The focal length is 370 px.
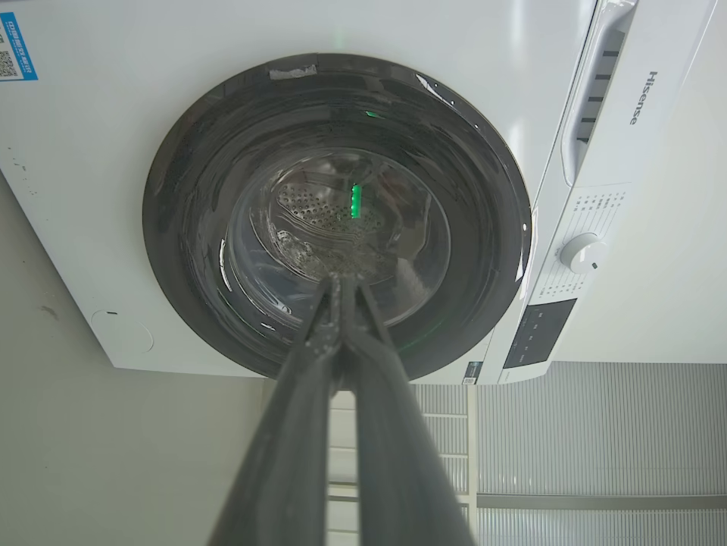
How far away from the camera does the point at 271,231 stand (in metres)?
0.542

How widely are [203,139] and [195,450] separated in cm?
107.0

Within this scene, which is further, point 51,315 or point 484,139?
point 51,315

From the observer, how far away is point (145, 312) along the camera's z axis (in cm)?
63.0

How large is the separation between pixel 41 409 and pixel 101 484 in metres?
0.247

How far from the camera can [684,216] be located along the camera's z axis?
565 mm

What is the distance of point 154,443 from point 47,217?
0.657m

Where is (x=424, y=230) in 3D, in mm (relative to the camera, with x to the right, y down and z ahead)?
(84, -60, 518)

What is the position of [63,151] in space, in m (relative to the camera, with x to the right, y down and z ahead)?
(-0.391, -0.158, 0.457)

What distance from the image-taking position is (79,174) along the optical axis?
47.5 cm

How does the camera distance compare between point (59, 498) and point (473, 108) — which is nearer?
point (473, 108)

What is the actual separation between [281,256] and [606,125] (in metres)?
0.455

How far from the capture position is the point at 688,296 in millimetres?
664

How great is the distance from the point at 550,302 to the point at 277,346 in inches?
17.55

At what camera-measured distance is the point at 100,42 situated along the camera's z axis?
1.234 ft

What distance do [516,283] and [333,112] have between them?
32.6 centimetres

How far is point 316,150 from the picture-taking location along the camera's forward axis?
17.11 inches

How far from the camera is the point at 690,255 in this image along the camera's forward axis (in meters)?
0.608

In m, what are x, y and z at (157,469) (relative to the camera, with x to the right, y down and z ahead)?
(-0.531, 0.508, 0.943)

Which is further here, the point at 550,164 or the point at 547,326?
the point at 547,326

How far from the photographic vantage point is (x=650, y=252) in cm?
60.4
